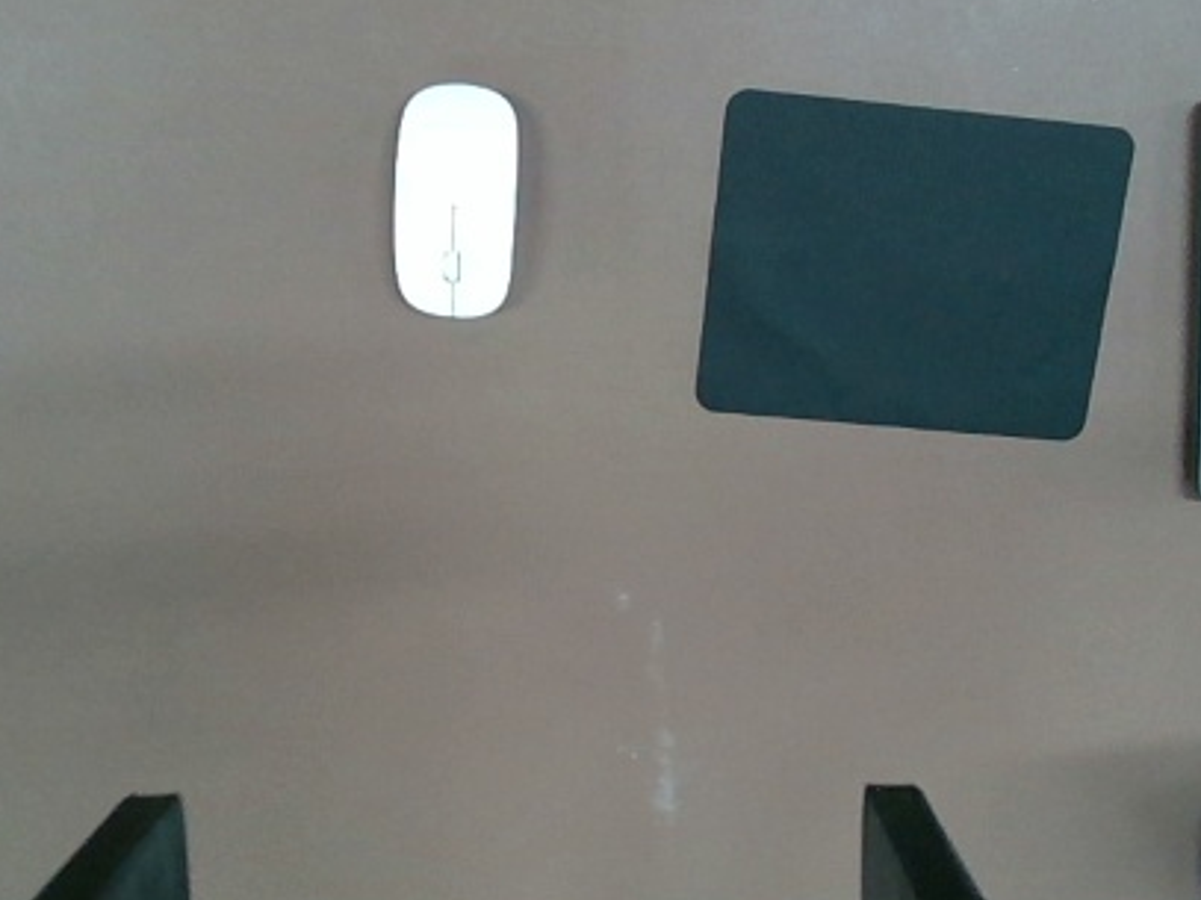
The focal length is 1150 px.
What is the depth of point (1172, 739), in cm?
63.9
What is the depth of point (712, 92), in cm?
55.9
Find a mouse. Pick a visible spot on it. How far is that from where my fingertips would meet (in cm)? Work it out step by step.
Where the fingertips would meet: at (530, 811), depth ≈ 16.4 cm
Mouse: at (458, 137), depth ≈ 55.5 cm
Ahead = object depth - fingertip depth = 55.5 - 16.4 = 39.1 cm
Right of the fingertips ≈ -5.9 cm
Down from the fingertips ≈ -17.9 cm
Straight-line distance = sqrt(ahead^2 + right^2 + down^2) = sqrt(39.1^2 + (-5.9)^2 + (-17.9)^2) = 43.4 cm
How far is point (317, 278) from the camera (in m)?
0.573
